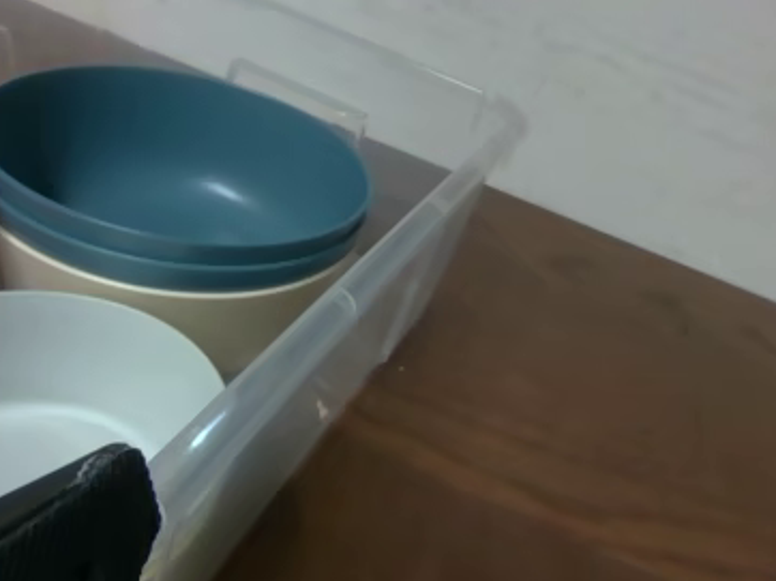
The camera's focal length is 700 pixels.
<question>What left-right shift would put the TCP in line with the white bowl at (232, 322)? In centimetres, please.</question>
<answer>Left: 10.0 centimetres.</answer>
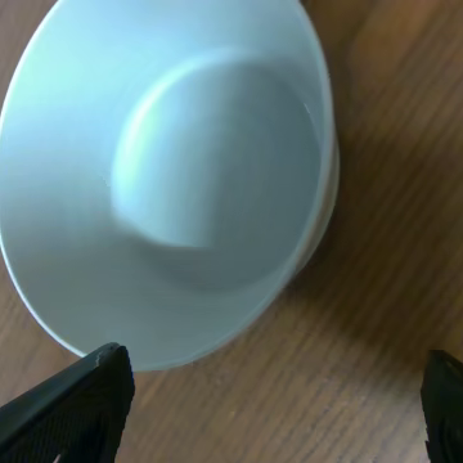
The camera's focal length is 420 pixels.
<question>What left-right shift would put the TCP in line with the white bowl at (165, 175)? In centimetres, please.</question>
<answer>Left: 4.3 centimetres.</answer>
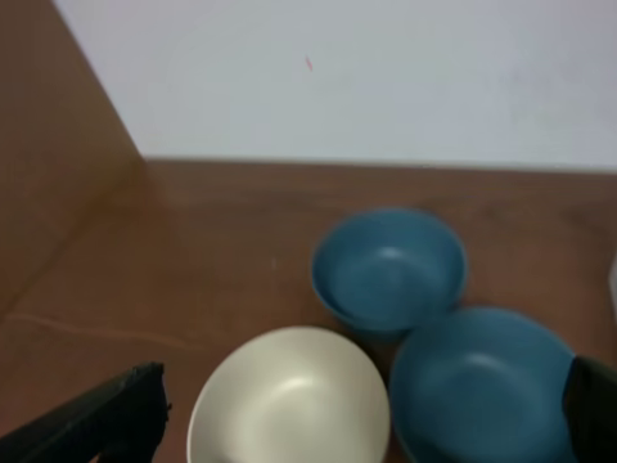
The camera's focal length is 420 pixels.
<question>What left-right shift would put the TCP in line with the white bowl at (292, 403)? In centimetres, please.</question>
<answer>Left: 6.4 centimetres.</answer>
